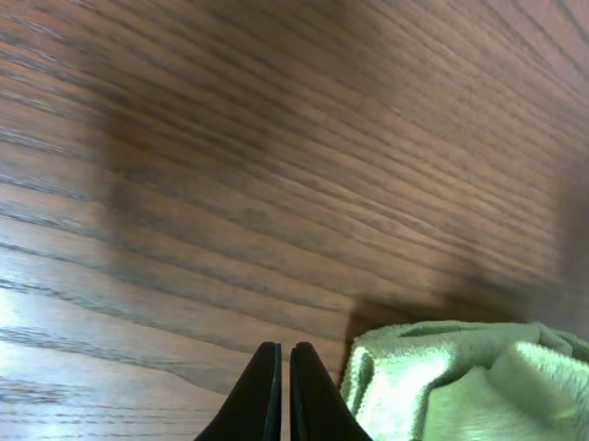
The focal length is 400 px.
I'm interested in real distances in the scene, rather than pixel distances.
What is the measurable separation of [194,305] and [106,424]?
52 mm

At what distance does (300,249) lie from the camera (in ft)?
0.53

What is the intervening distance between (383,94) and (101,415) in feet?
0.53

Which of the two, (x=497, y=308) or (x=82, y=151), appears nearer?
(x=82, y=151)

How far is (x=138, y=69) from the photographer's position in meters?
0.12

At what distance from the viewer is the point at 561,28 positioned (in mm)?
202

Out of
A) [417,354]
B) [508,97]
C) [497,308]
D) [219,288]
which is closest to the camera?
[219,288]

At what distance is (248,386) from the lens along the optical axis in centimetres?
7.0

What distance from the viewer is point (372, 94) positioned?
161 millimetres

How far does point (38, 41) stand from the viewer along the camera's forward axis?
0.354 feet

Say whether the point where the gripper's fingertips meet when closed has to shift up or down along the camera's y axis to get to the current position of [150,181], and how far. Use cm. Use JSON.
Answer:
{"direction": "up", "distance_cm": 4.7}

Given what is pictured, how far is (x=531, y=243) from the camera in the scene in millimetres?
228

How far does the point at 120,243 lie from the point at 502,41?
18.7 centimetres

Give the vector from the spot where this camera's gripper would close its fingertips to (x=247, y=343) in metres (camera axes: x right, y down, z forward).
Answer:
(-0.015, 0.015, 0.063)

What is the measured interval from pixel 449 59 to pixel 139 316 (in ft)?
0.54

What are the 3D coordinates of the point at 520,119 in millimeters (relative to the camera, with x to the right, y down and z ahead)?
(114, -51, 203)

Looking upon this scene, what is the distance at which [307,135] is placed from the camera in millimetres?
152

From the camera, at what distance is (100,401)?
0.448 feet

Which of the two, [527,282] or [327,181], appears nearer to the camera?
[327,181]

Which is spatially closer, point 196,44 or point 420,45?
point 196,44

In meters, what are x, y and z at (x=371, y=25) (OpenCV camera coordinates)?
(0.029, -0.075, 0.154)

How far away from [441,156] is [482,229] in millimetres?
51

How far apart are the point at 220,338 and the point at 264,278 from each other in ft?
0.09

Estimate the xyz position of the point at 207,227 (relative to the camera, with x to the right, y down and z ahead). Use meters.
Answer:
(-0.031, 0.002, 0.141)

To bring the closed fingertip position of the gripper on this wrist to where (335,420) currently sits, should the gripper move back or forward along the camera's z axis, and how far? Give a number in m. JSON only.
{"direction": "back", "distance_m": 0.036}

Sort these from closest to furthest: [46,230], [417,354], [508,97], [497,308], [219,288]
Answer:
1. [46,230]
2. [219,288]
3. [417,354]
4. [508,97]
5. [497,308]

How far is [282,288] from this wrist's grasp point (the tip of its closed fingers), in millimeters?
66
